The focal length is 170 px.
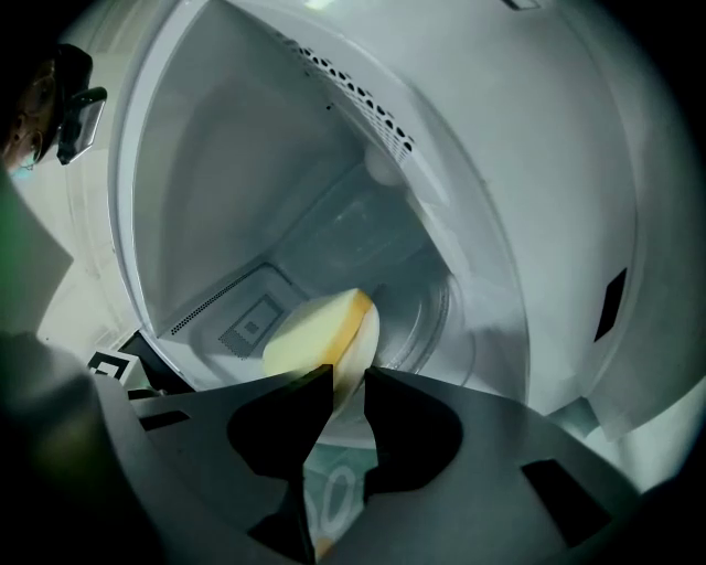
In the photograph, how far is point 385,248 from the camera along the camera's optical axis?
0.29 m

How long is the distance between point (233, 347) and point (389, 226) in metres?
0.33

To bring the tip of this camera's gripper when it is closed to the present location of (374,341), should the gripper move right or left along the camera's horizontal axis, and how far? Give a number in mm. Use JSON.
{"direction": "right", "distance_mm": 23}

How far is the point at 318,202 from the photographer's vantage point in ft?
0.88

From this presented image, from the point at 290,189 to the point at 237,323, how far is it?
0.770 feet

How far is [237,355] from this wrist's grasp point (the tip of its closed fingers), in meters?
0.22

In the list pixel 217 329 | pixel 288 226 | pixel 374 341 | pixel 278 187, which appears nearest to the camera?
pixel 374 341

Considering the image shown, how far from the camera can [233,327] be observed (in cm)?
24.4

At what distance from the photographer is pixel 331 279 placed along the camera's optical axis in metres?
0.35

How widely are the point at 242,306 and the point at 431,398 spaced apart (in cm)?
31.7

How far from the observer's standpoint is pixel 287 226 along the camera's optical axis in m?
0.28

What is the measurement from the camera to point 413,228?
10.18 inches

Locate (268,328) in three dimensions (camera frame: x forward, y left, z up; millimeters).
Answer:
(295, 159, -89)

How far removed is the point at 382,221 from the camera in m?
0.27

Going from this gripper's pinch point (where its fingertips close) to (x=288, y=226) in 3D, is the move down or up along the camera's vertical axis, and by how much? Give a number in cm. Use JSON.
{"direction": "up", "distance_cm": 15.4}

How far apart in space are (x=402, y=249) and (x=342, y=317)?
0.665 feet

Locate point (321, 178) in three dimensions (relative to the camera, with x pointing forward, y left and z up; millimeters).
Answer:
(214, 43, 148)

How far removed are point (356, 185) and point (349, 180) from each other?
15 millimetres

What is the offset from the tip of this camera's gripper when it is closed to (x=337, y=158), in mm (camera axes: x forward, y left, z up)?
(80, 12, 213)

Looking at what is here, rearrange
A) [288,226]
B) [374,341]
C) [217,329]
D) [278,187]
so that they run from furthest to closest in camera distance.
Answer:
[288,226] → [217,329] → [278,187] → [374,341]

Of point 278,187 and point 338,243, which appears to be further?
point 338,243

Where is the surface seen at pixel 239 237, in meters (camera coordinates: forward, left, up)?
(0.203, 0.155, 0.062)

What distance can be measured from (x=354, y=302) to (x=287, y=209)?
0.639 ft

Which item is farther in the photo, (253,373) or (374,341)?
(253,373)

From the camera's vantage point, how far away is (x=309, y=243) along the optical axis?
12.56 inches

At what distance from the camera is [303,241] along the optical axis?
0.32 metres
